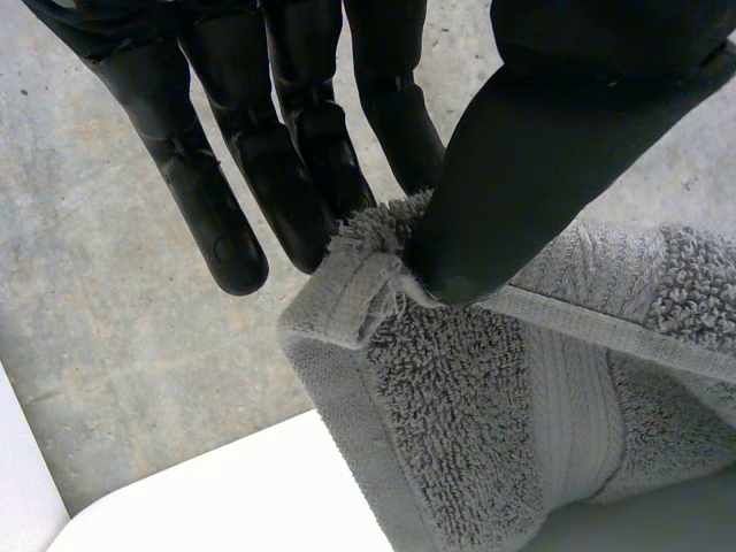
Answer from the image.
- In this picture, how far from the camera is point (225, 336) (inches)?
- 22.3 inches
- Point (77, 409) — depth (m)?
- 0.529 meters
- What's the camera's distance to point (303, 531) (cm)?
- 33.5 centimeters
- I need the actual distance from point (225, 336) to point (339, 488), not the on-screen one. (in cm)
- 26.5 centimeters
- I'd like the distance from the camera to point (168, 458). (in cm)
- 55.3 centimeters
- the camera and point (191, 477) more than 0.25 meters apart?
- yes
